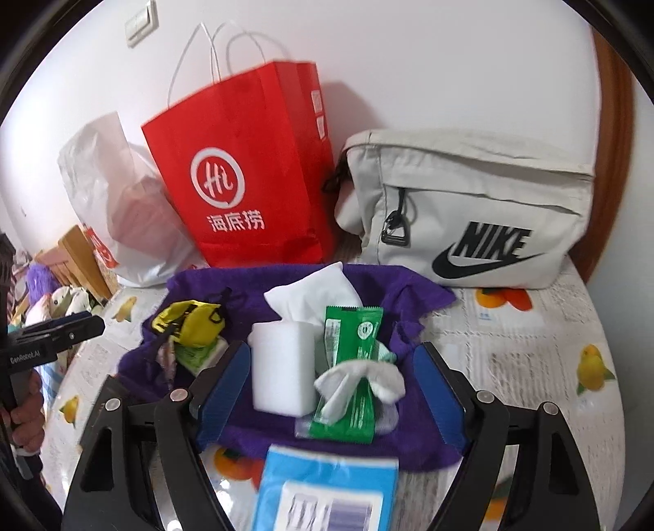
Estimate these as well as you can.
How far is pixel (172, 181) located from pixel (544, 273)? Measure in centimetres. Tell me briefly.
The distance is about 51.8 cm.
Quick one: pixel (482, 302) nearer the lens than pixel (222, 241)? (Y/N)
Y
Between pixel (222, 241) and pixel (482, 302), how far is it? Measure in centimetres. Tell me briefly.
I get 36.9 cm.
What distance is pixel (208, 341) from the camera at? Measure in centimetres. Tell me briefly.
25.0 cm from the camera.
